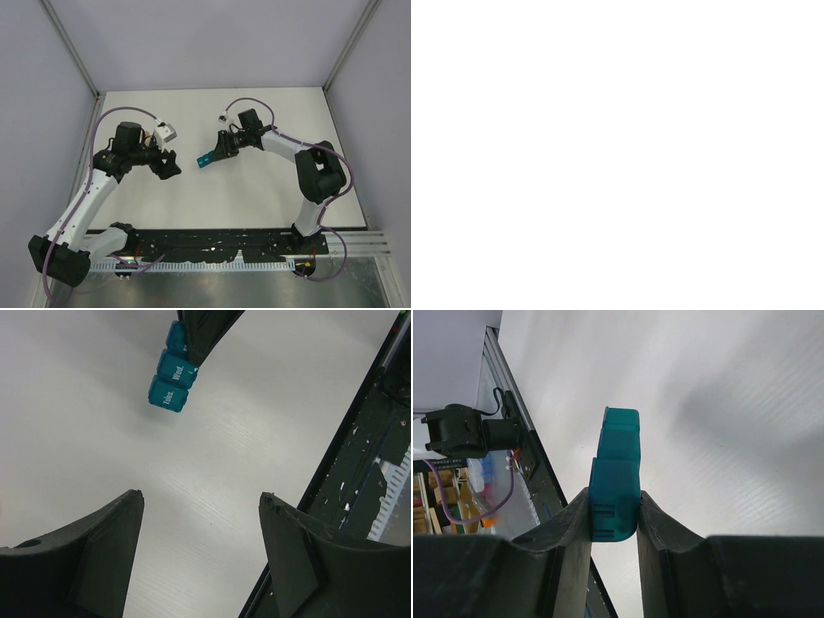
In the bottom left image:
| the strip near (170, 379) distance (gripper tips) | 6.2 in |
